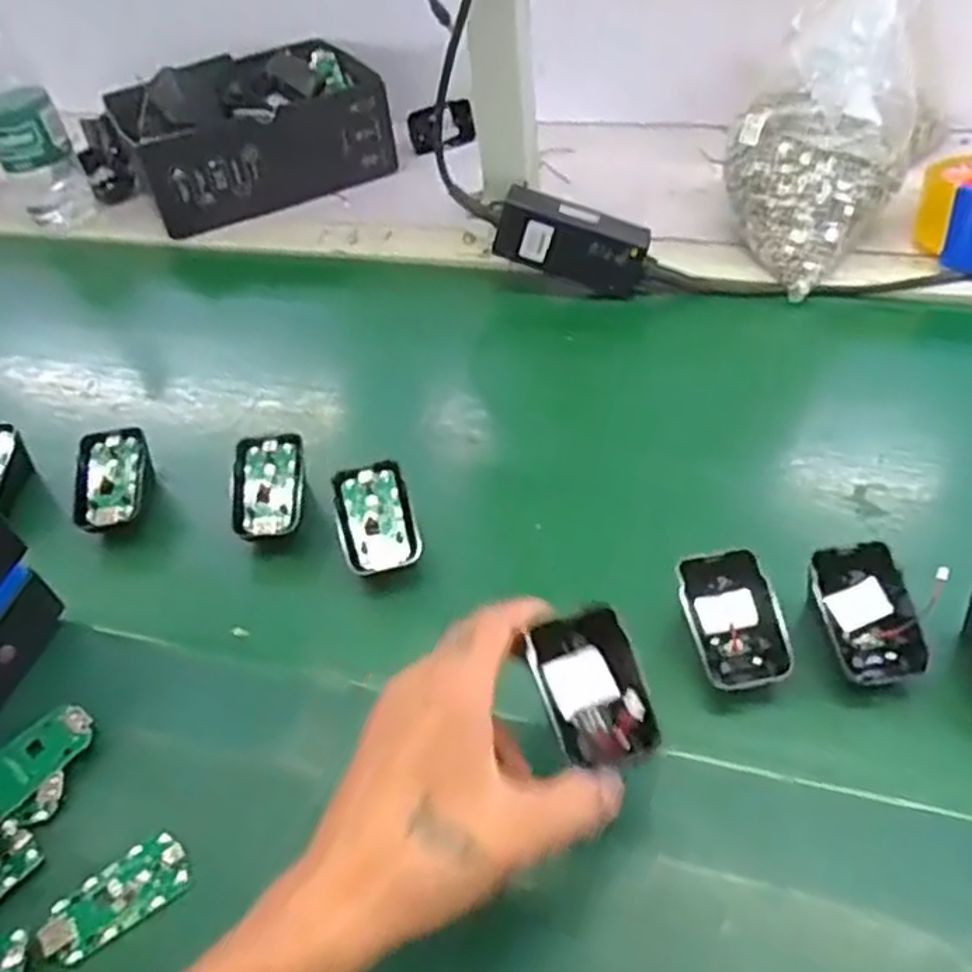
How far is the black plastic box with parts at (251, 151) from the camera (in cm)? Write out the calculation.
Opposite edges: (134, 164), (385, 90)
Actual span ≈ 25.8 cm
Apparent span = √((385 − 134)² + (164 − 90)²) = 262 px
Focal length ≈ 840 px
Distance from the camera = focal length × actual span ÷ apparent span = 840 × 25.8 ÷ 262 = 82.7 cm
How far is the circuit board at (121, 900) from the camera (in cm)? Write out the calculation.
Opposite edges: (35, 955), (186, 854)
Actual span ≈ 8.0 cm
Apparent span = √((186 − 35)² + (955 − 854)²) = 182 px
Distance from the camera = focal length × actual span ÷ apparent span = 840 × 8.0 ÷ 182 = 36.9 cm
